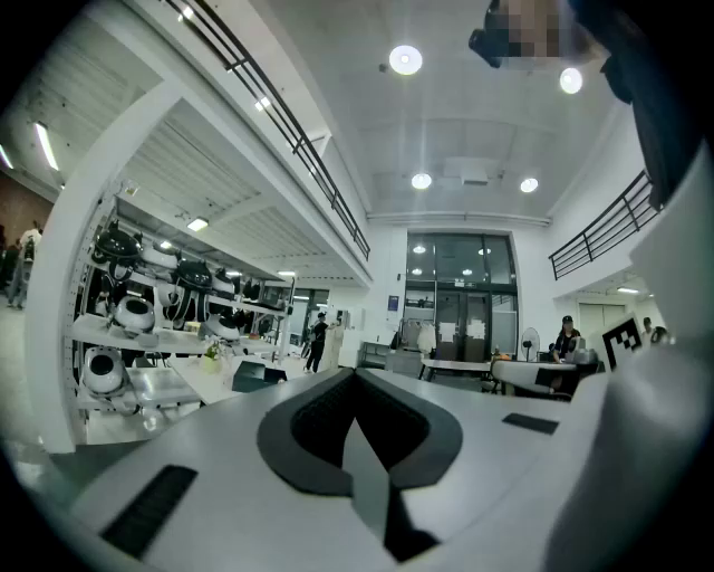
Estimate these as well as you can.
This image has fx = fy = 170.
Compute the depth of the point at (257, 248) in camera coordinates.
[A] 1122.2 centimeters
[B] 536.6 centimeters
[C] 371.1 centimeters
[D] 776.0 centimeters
C
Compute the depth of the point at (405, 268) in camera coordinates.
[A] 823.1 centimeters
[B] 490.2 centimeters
B
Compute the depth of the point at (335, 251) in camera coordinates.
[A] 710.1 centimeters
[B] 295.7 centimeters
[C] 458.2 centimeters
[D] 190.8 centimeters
B
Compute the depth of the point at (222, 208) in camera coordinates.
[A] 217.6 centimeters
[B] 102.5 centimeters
A
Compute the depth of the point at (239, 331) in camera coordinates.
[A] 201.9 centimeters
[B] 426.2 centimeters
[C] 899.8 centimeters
A
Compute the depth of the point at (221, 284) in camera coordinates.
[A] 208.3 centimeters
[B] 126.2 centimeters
B
